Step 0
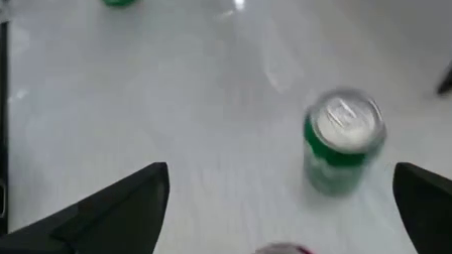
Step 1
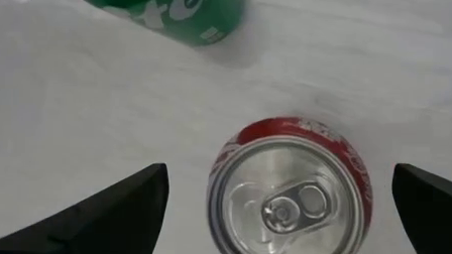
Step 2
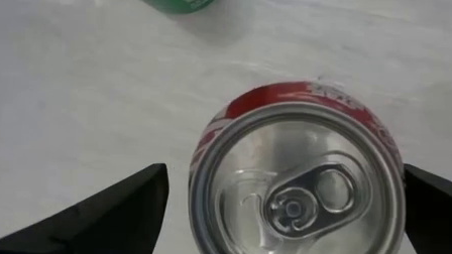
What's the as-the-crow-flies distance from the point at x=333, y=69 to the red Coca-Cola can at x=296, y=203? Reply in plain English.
The Euclidean distance from the point at x=333, y=69 to the red Coca-Cola can at x=296, y=203 measures 13.1cm.
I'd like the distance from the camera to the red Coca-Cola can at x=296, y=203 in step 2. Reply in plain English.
The z-distance from the camera to the red Coca-Cola can at x=296, y=203 in step 2 is 8.8cm.
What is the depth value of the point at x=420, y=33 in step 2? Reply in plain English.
The estimated depth of the point at x=420, y=33 in step 2 from the camera is 18.4cm.
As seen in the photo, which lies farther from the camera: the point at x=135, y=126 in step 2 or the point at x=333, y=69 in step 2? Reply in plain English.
Of the point at x=135, y=126 in step 2 and the point at x=333, y=69 in step 2, the one sitting further away is the point at x=135, y=126 in step 2.
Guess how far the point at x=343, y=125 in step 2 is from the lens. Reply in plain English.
The distance from the camera to the point at x=343, y=125 in step 2 is 8.4cm.
